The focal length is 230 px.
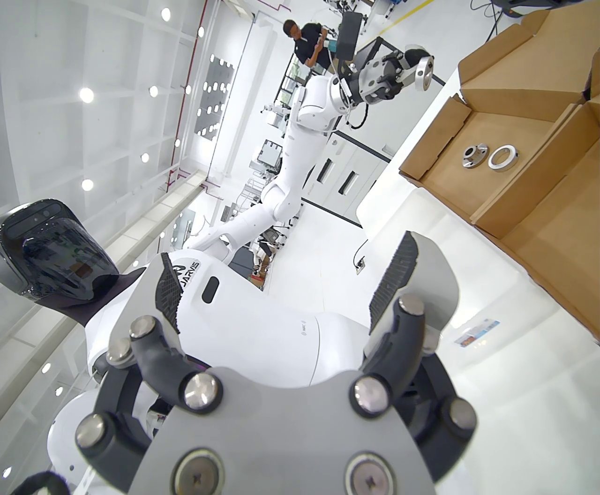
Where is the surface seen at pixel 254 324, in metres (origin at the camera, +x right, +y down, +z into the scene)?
(-0.068, 0.170, 0.461)

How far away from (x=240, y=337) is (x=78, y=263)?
349 mm

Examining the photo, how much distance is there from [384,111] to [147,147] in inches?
252.57

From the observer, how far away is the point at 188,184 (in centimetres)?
675.1

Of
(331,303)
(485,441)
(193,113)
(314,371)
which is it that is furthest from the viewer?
(193,113)

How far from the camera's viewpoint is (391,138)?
3.239ft

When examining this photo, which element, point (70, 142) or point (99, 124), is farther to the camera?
point (99, 124)

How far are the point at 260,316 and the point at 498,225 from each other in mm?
462

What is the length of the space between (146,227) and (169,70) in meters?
3.967

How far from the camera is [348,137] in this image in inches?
38.63

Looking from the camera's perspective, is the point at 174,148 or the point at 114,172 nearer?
the point at 114,172

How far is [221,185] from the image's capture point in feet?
22.959

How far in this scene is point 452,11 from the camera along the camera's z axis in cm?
192.8

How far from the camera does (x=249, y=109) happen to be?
6.241 meters

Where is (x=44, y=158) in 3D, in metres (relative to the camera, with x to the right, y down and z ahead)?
(-4.029, -1.382, 3.532)

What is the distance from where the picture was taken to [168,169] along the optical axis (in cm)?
658.0

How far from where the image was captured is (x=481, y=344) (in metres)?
0.323

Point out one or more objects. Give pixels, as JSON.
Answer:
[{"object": "ring", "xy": [425, 71]}]
